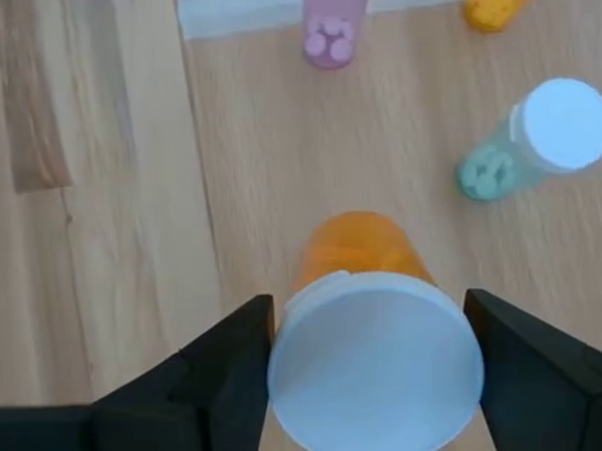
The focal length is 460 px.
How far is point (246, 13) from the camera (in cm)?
18.9
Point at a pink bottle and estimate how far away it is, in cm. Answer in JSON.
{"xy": [332, 20], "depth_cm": 15.8}
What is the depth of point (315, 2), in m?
0.15
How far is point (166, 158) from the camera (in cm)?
32.9
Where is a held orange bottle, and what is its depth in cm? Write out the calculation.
Pixel: (360, 314)
Endpoints: (275, 413), (442, 291)
Apparent size = √((442 − 275)² + (413 − 291)²) = 207 px
Actual size ≈ 4.0 cm
Depth = focal length × actual size ÷ apparent size = 460 × 4.0 ÷ 207 = 8.9 cm
